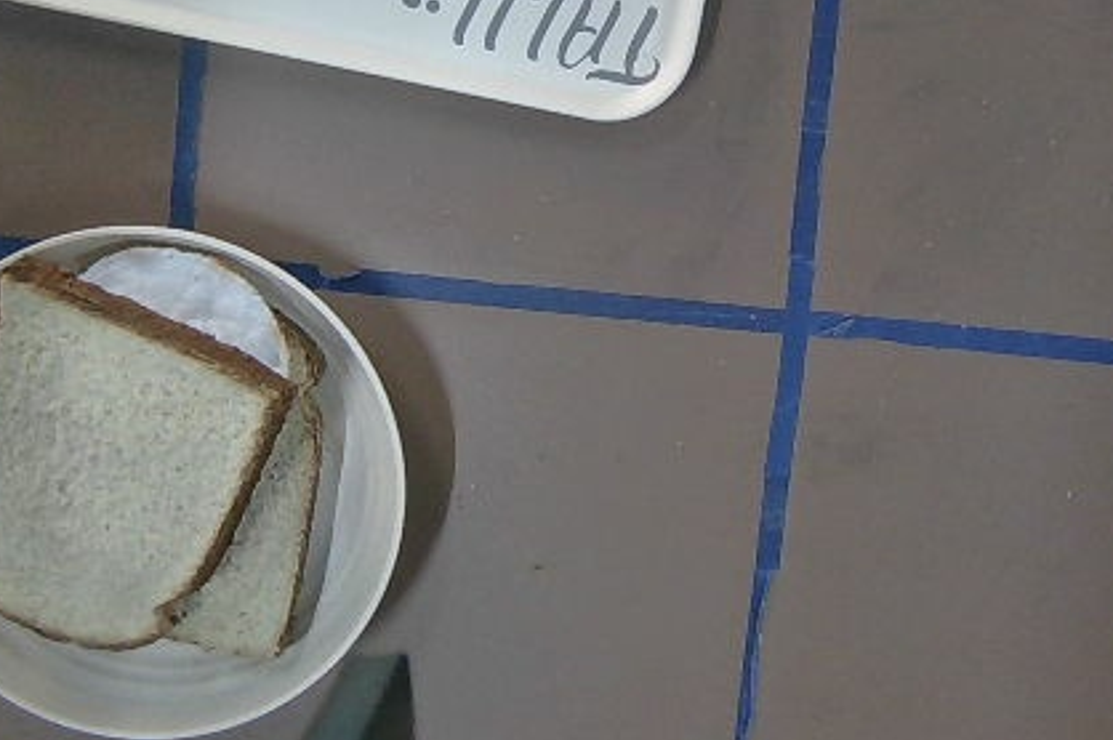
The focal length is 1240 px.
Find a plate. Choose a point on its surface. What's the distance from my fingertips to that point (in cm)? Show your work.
Where the fingertips would meet: at (780, 674), depth ≈ 16.0 cm
Plate: at (166, 688), depth ≈ 49.3 cm
Ahead = object depth - fingertip depth = 49.3 - 16.0 = 33.3 cm
Right of the fingertips ≈ -22.1 cm
Down from the fingertips ≈ 12.6 cm
Straight-line distance = √(ahead² + right² + down²) = √(33.3² + (-22.1)² + 12.6²) = 41.9 cm
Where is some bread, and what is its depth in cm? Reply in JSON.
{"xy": [118, 429], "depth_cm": 44.9}
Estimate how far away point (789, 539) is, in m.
0.500
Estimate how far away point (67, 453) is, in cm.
45.4
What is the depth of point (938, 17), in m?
0.484
